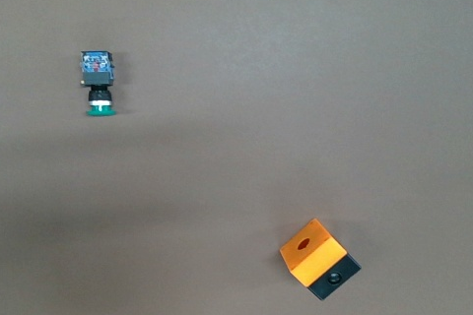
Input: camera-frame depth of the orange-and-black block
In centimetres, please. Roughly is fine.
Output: 50 cm
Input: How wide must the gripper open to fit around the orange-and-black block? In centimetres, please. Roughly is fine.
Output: 9 cm
